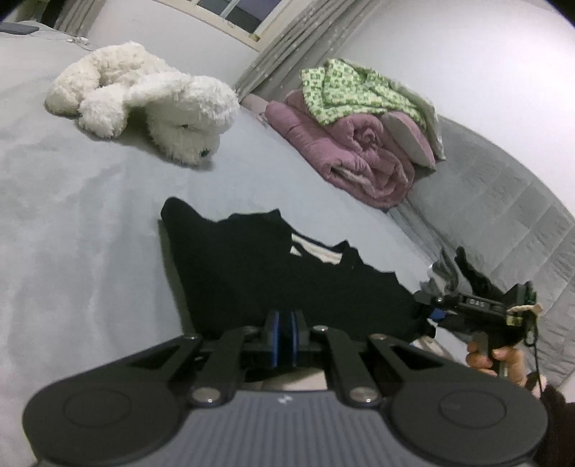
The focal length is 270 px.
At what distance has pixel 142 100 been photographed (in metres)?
0.234

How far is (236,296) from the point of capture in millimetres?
166

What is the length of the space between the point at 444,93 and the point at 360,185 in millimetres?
1006

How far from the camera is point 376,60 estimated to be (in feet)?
5.381

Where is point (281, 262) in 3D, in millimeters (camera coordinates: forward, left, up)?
(255, 3, -9)

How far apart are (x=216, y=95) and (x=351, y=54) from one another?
2.297 m

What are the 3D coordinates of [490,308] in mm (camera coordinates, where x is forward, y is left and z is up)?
(277, -276, -75)

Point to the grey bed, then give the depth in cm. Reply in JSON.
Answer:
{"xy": [90, 230], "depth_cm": 14.5}

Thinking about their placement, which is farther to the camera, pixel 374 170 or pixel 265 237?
pixel 374 170

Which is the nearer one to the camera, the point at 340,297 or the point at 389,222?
the point at 340,297

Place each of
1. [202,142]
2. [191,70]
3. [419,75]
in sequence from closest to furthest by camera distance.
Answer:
[202,142]
[419,75]
[191,70]

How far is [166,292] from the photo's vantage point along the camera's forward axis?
157 mm

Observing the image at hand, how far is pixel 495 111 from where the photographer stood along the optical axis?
0.965 m

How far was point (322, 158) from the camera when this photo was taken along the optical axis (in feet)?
2.870

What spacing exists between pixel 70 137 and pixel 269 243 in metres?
0.248

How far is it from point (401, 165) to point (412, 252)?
1.305ft

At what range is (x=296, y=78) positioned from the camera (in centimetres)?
199.7

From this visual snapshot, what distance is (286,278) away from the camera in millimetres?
239
